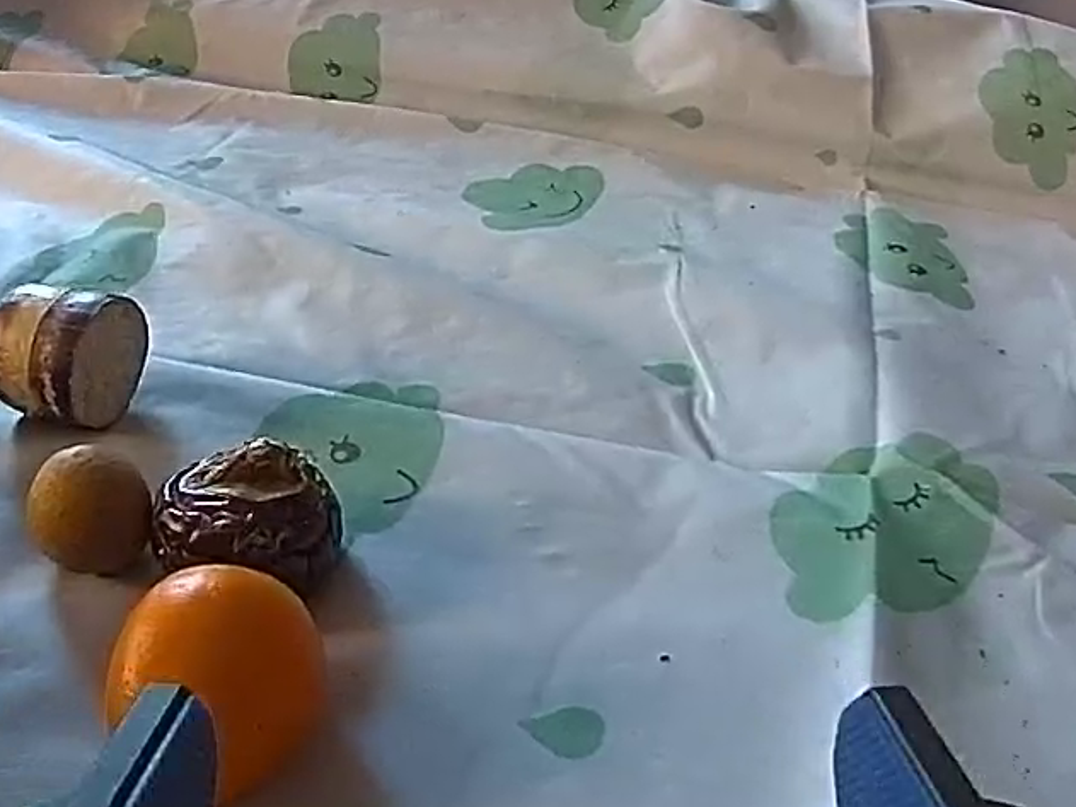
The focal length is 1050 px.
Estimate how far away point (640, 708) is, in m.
0.173
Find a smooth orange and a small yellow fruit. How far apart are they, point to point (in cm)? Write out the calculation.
Smooth orange: at (229, 635), depth ≈ 15.0 cm
Small yellow fruit: at (86, 505), depth ≈ 18.6 cm
Difference in the image plane ≈ 4.2 cm
Depth difference = 18.6 - 15.0 = 3.6 cm
Straight-line distance = sqrt(difference in the image plane^2 + depth difference^2) = sqrt(4.2^2 + 3.6^2) = 5.5 cm
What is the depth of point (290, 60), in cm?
42.2
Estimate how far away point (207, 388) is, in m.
0.249
